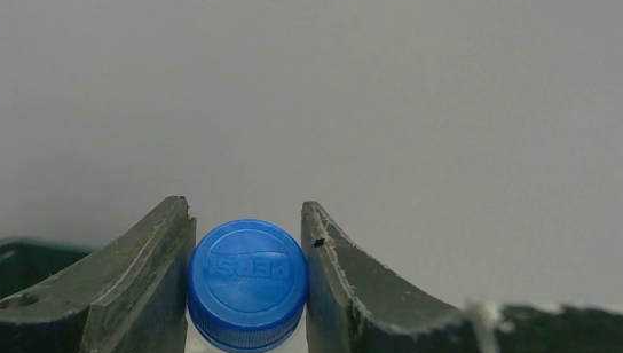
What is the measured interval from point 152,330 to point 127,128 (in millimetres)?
481

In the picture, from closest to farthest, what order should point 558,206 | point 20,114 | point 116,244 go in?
point 116,244, point 20,114, point 558,206

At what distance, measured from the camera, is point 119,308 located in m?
0.07

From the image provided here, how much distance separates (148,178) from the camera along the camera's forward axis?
0.56m

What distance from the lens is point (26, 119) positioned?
0.53 meters

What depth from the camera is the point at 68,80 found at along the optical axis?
0.50 metres

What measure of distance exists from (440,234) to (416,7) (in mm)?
269

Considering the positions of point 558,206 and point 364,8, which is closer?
point 364,8

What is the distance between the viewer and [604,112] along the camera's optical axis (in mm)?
549

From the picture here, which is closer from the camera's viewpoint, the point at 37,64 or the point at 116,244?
the point at 116,244

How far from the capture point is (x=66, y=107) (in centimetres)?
51.9

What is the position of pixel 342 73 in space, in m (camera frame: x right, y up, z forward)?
(0.031, 0.105, 0.509)

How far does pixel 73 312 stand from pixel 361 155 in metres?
0.51

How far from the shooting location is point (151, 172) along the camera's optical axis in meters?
0.56

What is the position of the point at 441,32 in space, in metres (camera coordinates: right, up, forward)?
(0.126, 0.142, 0.494)

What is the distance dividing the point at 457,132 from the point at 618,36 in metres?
0.17

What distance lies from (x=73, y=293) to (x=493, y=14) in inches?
19.52

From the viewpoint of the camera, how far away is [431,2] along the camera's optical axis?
1.574 feet

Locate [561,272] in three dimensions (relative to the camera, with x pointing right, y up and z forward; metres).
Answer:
(0.302, -0.116, 0.639)

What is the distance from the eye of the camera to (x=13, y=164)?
54.9 centimetres

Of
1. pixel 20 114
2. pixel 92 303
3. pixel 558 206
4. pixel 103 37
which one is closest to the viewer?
pixel 92 303

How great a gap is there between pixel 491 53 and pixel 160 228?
0.47 m

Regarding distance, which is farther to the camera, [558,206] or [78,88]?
[558,206]
